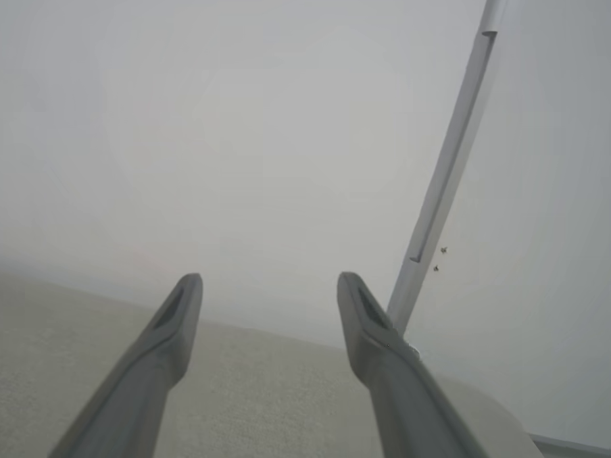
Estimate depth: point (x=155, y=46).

I'd say 0.490 m.

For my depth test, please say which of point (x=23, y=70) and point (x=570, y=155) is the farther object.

The farther one is point (x=570, y=155).

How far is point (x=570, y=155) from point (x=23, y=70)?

About 0.932 m apart.

